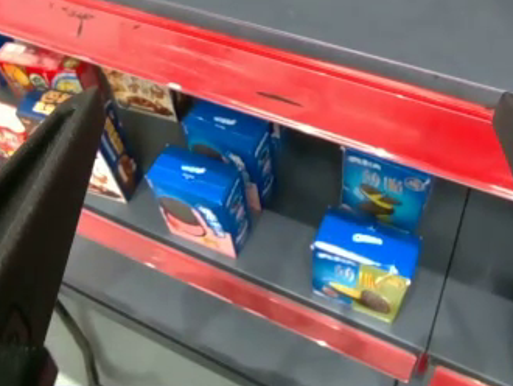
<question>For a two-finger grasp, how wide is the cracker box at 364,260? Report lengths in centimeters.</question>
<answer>roughly 9.4 centimeters</answer>
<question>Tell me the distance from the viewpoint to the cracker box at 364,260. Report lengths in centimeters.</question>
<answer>roughly 47.5 centimeters</answer>
